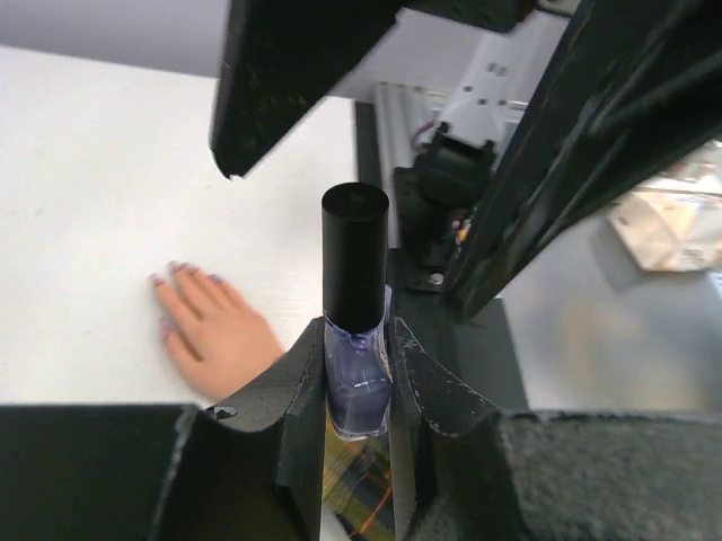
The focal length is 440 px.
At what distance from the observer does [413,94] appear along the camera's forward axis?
28.35 inches

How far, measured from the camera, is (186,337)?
1.306 feet

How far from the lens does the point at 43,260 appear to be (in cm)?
43.0

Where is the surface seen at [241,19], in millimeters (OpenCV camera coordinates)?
(-27, -57, 98)

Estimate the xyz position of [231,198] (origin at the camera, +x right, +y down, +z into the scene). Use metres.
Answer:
(-0.155, -0.093, 0.522)

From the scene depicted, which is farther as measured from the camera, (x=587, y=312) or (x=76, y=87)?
(x=76, y=87)

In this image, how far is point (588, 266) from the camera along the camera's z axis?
0.576m

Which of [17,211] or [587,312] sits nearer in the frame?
[17,211]

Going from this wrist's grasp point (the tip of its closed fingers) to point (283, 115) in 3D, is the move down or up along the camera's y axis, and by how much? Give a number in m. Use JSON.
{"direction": "up", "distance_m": 0.060}

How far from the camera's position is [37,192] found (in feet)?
1.552

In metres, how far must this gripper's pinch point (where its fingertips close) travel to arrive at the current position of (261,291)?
0.329

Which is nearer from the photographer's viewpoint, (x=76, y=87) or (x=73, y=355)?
(x=73, y=355)

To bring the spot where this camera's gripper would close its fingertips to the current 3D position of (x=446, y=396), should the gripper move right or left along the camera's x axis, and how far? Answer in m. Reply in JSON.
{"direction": "right", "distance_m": 0.017}

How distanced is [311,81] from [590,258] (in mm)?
563

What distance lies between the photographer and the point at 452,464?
1.80 inches

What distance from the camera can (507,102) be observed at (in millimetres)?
400

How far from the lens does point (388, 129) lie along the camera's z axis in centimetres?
65.6

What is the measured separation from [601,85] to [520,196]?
0.021m

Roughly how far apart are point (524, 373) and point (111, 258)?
44.3cm

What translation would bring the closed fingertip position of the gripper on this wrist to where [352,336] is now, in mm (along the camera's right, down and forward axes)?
(-1, -2, -37)

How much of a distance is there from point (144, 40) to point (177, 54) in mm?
46

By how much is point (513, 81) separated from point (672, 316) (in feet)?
1.246

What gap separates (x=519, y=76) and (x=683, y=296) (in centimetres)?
39.7

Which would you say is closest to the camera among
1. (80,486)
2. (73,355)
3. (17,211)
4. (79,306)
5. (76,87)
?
(80,486)

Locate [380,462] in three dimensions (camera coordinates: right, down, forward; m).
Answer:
(0.014, 0.151, 0.360)

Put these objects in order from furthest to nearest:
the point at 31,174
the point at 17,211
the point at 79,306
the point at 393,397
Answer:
the point at 31,174 → the point at 17,211 → the point at 79,306 → the point at 393,397

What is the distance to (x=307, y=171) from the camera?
57.3 centimetres
